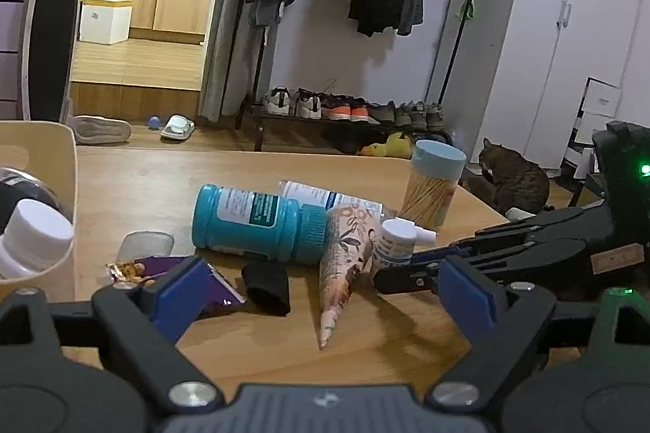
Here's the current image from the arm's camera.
From the camera's view, which of right or left makes the statement 'the blue-lidded jar lies to the ___ of the patterned paper cone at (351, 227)' true?
1) left 2) right
1
Looking from the camera, on which side of the blue-lidded jar would you find the patterned paper cone, right or left?
1) right 2) left
1
